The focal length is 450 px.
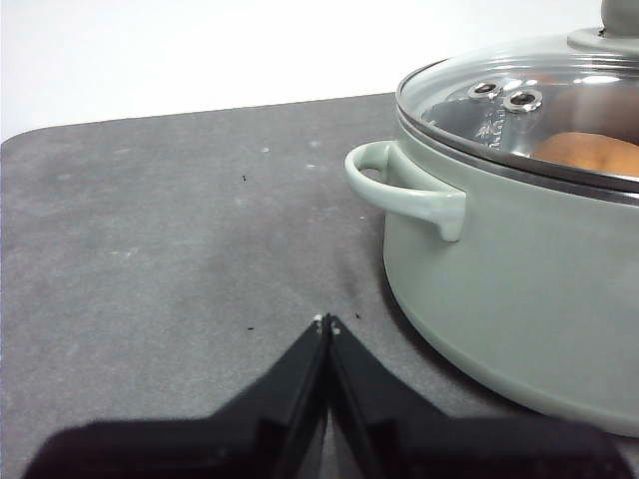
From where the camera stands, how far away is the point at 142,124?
67.3 cm

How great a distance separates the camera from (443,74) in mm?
293

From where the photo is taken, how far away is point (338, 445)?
0.111m

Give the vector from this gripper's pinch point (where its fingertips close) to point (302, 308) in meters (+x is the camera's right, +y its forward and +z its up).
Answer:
(-0.017, 0.181, -0.021)

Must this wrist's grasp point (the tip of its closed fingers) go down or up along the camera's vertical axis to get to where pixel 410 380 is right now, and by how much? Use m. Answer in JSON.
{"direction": "down", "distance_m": 0.054}

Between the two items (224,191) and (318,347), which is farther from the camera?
(224,191)

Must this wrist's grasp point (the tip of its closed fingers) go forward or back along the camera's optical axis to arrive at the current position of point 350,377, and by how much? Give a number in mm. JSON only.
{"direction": "back", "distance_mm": 39}

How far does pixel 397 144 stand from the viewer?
24.5cm

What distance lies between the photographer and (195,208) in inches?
17.48

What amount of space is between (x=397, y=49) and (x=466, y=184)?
0.608 meters

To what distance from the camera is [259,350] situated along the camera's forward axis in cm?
28.3

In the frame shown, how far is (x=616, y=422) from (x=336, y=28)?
2.141 feet

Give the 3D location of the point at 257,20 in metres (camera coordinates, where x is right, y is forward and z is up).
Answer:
(-0.103, 0.670, 0.324)

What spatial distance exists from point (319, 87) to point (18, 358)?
1.912 feet

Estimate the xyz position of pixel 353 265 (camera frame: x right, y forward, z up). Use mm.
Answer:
(21, 353, -20)

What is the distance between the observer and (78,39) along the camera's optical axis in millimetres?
643

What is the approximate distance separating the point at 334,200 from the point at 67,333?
25.2cm

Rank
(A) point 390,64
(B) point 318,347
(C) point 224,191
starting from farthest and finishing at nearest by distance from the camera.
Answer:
(A) point 390,64 → (C) point 224,191 → (B) point 318,347

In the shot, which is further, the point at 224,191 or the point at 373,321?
the point at 224,191

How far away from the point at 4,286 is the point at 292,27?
1.722 ft

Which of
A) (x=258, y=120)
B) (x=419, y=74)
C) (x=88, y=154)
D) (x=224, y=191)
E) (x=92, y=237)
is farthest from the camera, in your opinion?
(x=258, y=120)

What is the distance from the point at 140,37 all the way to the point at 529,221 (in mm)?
656

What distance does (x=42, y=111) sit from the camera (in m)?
0.679

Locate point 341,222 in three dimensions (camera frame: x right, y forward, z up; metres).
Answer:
(0.013, 0.410, 0.017)

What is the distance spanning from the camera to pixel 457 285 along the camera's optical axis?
21.6 centimetres

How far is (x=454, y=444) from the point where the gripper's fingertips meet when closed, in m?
0.081

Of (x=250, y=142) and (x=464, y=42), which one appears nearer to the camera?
(x=250, y=142)
